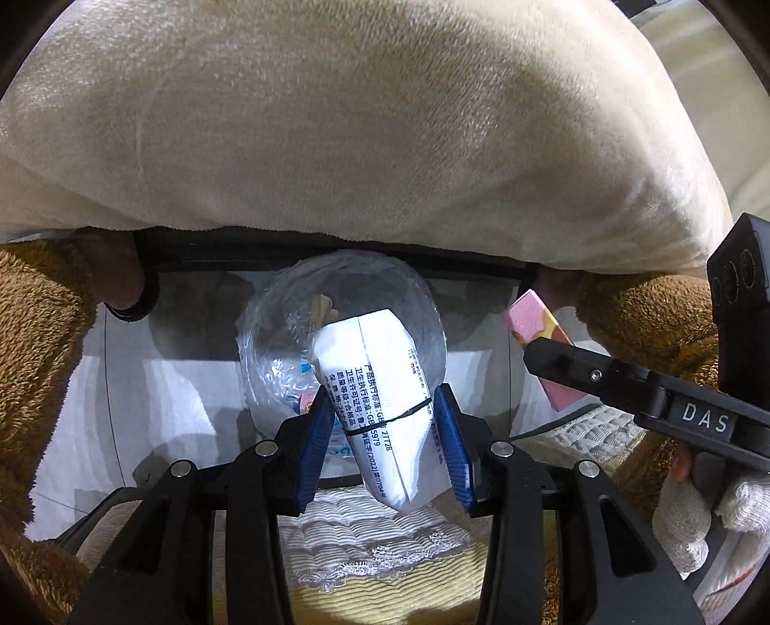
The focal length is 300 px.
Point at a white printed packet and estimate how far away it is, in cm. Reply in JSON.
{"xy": [365, 361], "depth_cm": 10.2}
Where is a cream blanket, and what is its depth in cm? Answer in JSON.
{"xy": [519, 129], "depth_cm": 8.1}
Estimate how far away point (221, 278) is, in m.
0.404
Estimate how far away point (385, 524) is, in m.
0.270
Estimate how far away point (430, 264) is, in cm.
46.1
